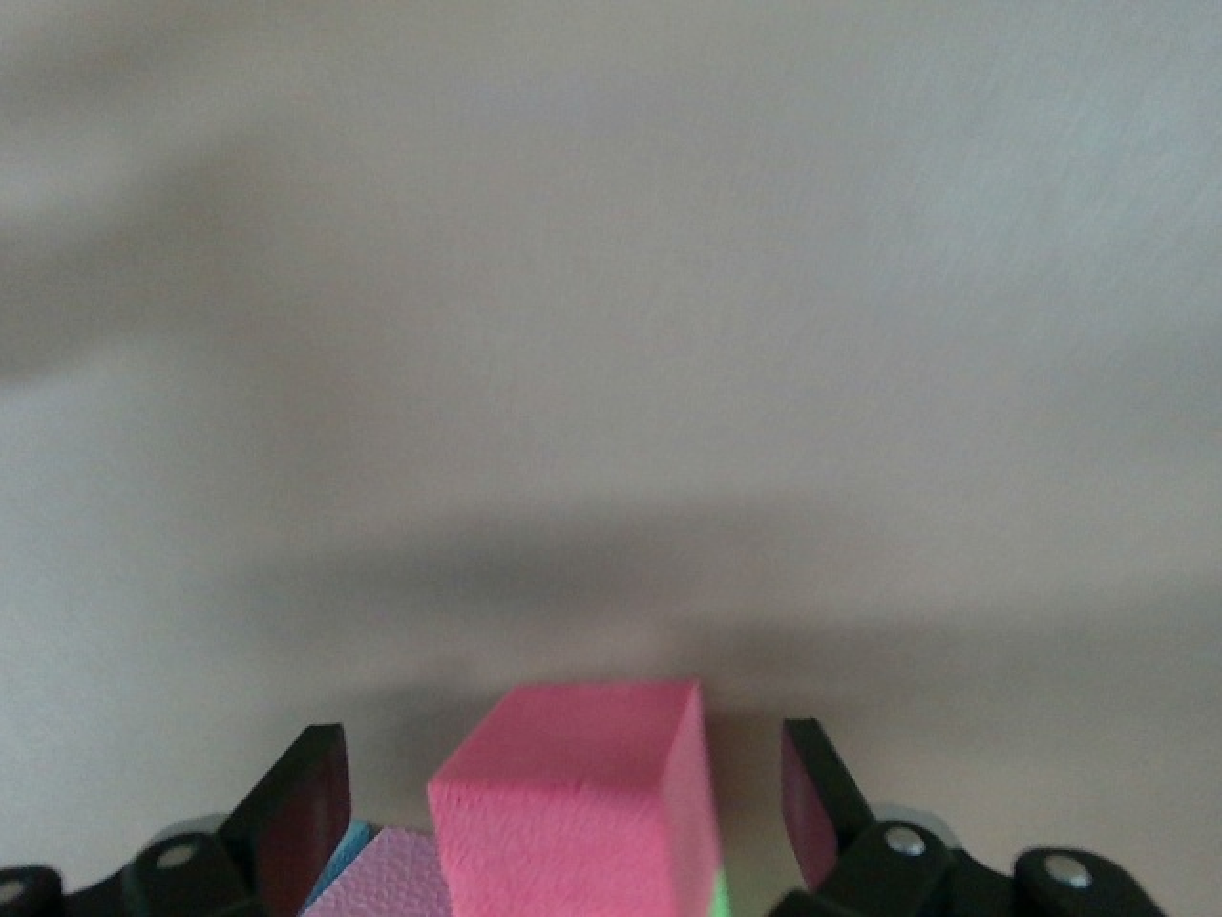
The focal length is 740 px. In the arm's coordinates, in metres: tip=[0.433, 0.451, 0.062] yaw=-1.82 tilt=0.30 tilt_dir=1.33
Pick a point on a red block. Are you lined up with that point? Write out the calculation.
Red block: pixel (573, 803)
Going straight down, the gripper lands at: (639, 635)
Offset right in the picture ≈ 0.001 m
Offset up in the picture ≈ -0.018 m
Picture right, in the arm's axes = (cos(yaw), sin(yaw)) = (cos(-1.82), sin(-1.82)) = (-0.247, -0.969)
Picture up, in the arm's axes = (-sin(yaw), cos(yaw)) = (0.969, -0.247)
Move = offset right × picture right + offset up × picture up = 0.001 × (-0.247, -0.969) + (-0.018) × (0.969, -0.247) = (-0.018, 0.003) m
Target = tip + move = (0.433, 0.451) + (-0.018, 0.003) = (0.415, 0.454) m
Distance to move = √((-0.018)² + 0.003²) = 0.018 m
Lined up (within 0.02 m)? 0.018 < 0.02, so yes
